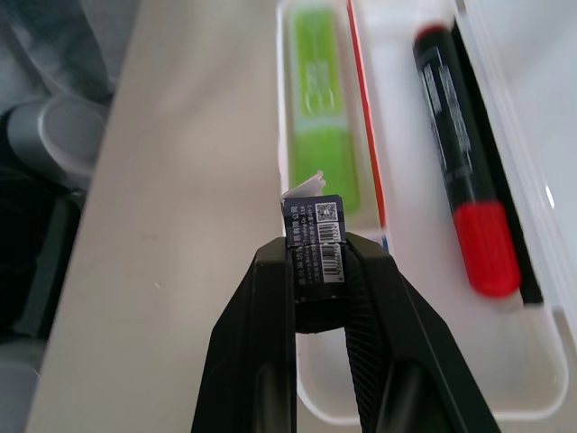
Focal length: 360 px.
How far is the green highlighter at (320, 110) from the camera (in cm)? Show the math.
True span ≈ 2.6 cm
Endpoints: (292, 114), (346, 108)
Span in pixels = √((346 - 292)² + (114 - 108)²) = 54 px
Distance from the camera = focal length × true span / span in pixels = 360 × 2.6 / 54 = 17.3 cm
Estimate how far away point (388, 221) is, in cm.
15.3
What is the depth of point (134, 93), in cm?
19.4
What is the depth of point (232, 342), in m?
0.063
